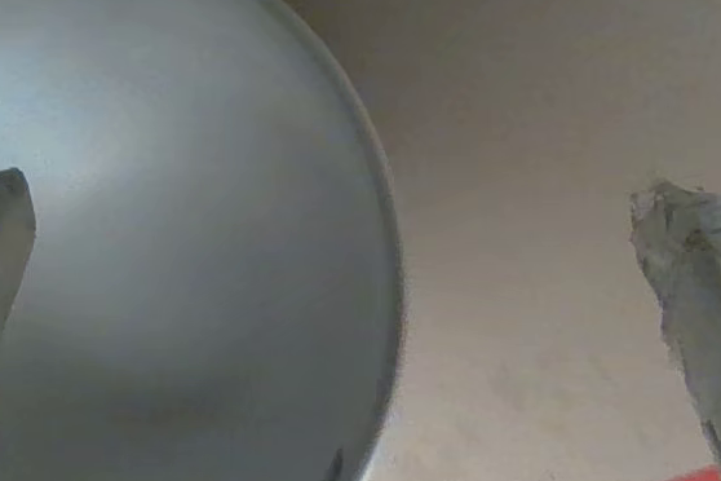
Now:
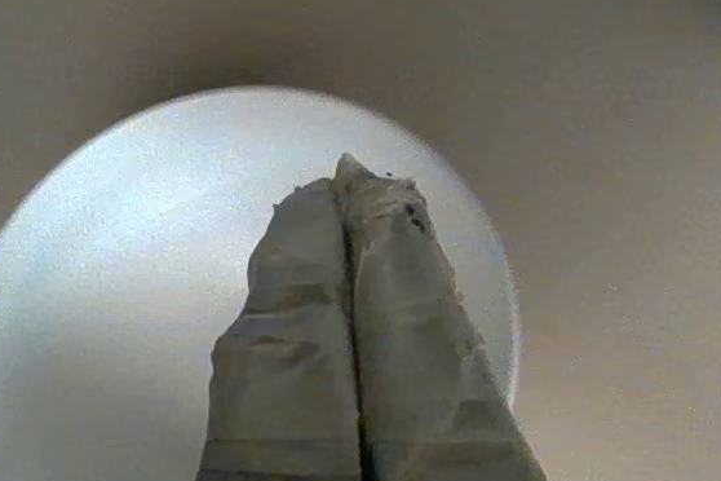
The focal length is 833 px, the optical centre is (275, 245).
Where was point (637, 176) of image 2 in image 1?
out of view
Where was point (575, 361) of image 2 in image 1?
[515, 141]
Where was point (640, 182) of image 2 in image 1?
out of view
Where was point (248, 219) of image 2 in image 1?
[73, 88]
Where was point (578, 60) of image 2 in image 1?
out of view
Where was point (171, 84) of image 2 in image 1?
out of view
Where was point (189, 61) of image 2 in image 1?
out of view
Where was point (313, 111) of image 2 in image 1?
out of view
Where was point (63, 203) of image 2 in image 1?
out of view
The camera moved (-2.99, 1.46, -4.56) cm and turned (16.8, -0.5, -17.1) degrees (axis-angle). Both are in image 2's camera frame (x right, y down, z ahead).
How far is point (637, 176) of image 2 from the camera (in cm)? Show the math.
Match in image 1: out of view, so can't triangulate
Depth ≈ 23.8 cm
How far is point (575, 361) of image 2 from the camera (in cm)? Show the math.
Match in image 1: (515, 141)
Lens distortion: small
Without the rotation = (515, 141) rotated by (-16.8, 0.5, 17.1) degrees = (511, 462)
Shift in y = 462 − 361 = 101 px
Pixels from centre = 462 − 245 = 217 px
Depth = (focal length × move down − pixels from centre × move ahead) ÷ shift = (833 × 1.46 − 217 × (-4.56)) ÷ 101 = (1216.18 − (-989.52)) ÷ 101 = 2205.7 ÷ 101 = 21.8 cm
